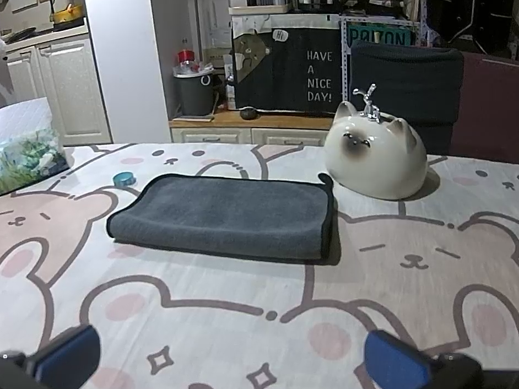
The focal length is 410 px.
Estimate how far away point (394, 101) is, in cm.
122.0
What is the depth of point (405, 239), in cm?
51.0
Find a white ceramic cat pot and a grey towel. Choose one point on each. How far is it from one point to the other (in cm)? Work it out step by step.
White ceramic cat pot: pixel (376, 155), depth ≈ 56.4 cm
Grey towel: pixel (201, 214), depth ≈ 58.0 cm
Gap in the image plane ≈ 26.8 cm
Depth gap = 58.0 − 56.4 = 1.6 cm
Total distance = √(gap in the image plane² + depth gap²) = √(26.8² + 1.6²) = 26.8 cm
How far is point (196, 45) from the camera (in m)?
2.489
